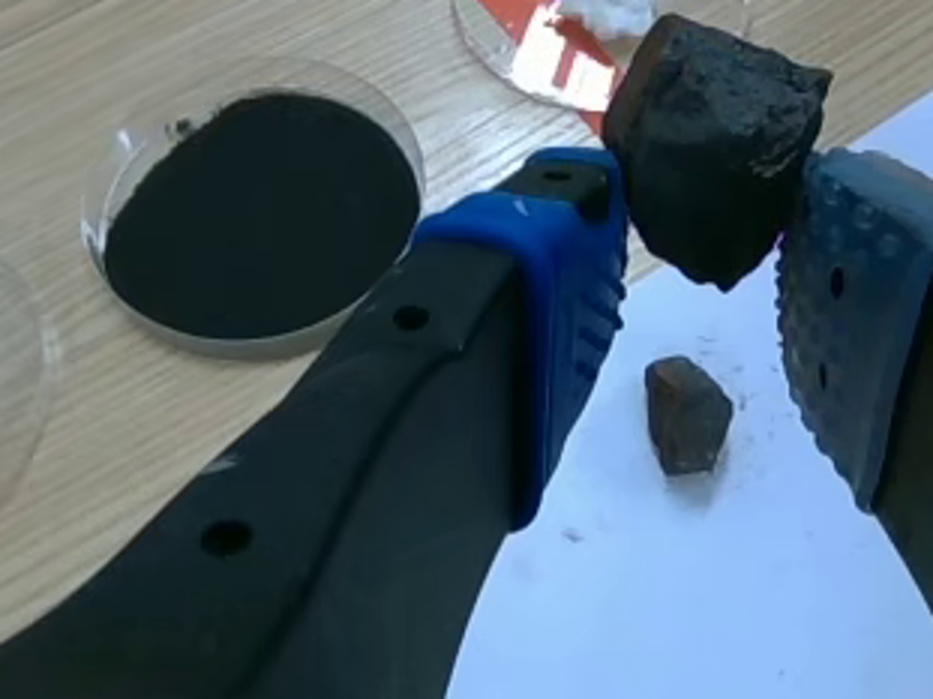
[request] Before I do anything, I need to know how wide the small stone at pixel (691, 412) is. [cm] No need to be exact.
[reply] approximately 2 centimetres
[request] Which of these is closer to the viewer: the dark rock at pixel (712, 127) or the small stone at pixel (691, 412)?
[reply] the dark rock
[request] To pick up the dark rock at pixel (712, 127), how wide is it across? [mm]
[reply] approximately 24 millimetres
